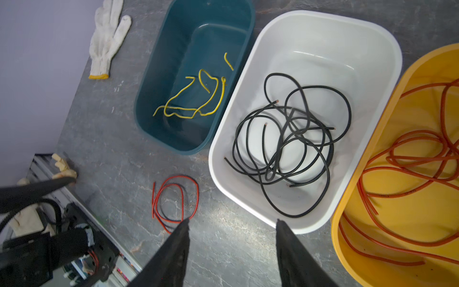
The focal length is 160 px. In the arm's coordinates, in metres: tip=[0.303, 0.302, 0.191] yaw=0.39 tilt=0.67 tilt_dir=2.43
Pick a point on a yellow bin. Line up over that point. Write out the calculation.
Yellow bin: at (421, 216)
Spot straight below the gripper: (265, 185)
Gap right in the image ≈ 0.186 m
Gap up in the image ≈ -0.029 m
Image right, in the arm's axes = (cos(yaw), sin(yaw)) = (cos(0.39), sin(0.39)) = (0.925, 0.380)
Image up, in the arm's axes = (-sin(yaw), cos(yaw)) = (-0.380, 0.925)
Move = gap right × image right + gap up × image up = 0.186 × (0.925, 0.380) + (-0.029) × (-0.380, 0.925) = (0.183, 0.044) m
Goal = tip + move = (0.303, 0.302) + (0.183, 0.044) = (0.486, 0.346) m
Length of the move = √(0.183² + 0.044²) = 0.188 m
Lined up already (within 0.02 m)? 0.188 ≥ 0.02, so no
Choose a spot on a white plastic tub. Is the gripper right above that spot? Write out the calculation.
White plastic tub: at (343, 53)
Spot straight below the gripper: (265, 185)
Gap right in the image ≈ 0.112 m
Gap up in the image ≈ 0.173 m
Image right, in the arm's axes = (cos(yaw), sin(yaw)) = (cos(0.39), sin(0.39)) = (0.925, 0.380)
Image up, in the arm's axes = (-sin(yaw), cos(yaw)) = (-0.380, 0.925)
Move = gap right × image right + gap up × image up = 0.112 × (0.925, 0.380) + 0.173 × (-0.380, 0.925) = (0.038, 0.203) m
Goal = tip + move = (0.303, 0.302) + (0.038, 0.203) = (0.341, 0.505) m
Length of the move = √(0.038² + 0.203²) = 0.207 m
Lined up (within 0.02 m)? 0.207 ≥ 0.02, so no
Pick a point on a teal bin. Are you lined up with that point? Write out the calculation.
Teal bin: at (208, 28)
Spot straight below the gripper: (265, 185)
Gap right in the image ≈ -0.106 m
Gap up in the image ≈ 0.279 m
Image right, in the arm's axes = (cos(yaw), sin(yaw)) = (cos(0.39), sin(0.39)) = (0.925, 0.380)
Image up, in the arm's axes = (-sin(yaw), cos(yaw)) = (-0.380, 0.925)
Move = gap right × image right + gap up × image up = -0.106 × (0.925, 0.380) + 0.279 × (-0.380, 0.925) = (-0.204, 0.218) m
Goal = tip + move = (0.303, 0.302) + (-0.204, 0.218) = (0.099, 0.520) m
Length of the move = √((-0.204)² + 0.218²) = 0.299 m
Lined up (within 0.02 m)? 0.299 ≥ 0.02, so no
